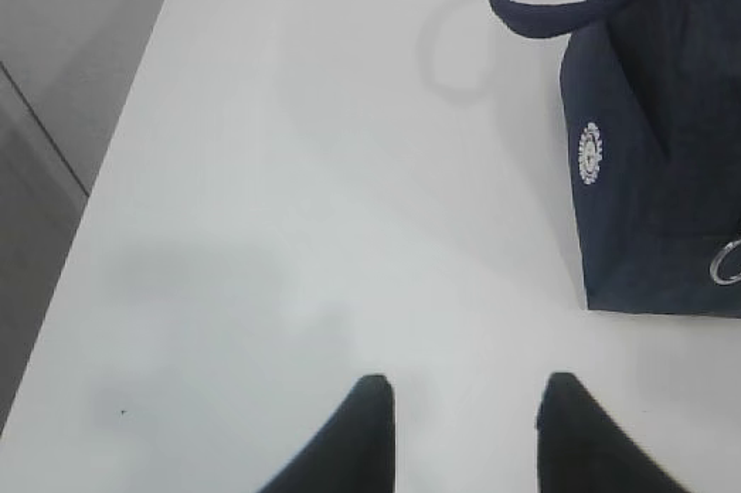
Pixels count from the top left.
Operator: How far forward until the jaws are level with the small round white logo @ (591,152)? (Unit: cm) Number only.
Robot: 28.4
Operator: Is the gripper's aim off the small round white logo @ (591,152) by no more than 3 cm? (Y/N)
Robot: N
